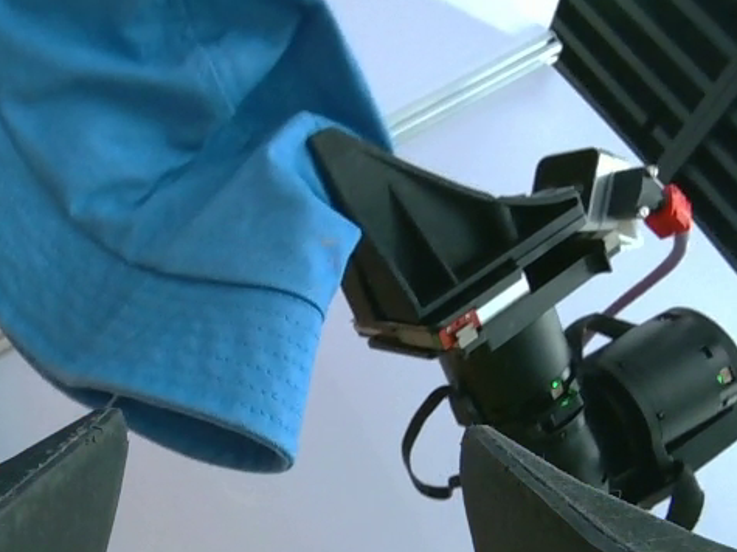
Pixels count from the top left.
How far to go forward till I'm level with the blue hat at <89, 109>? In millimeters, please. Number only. 144
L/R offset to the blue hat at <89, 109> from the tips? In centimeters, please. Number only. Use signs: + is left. +8
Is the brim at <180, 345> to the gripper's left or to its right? left
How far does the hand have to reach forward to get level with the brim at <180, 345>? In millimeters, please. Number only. 51
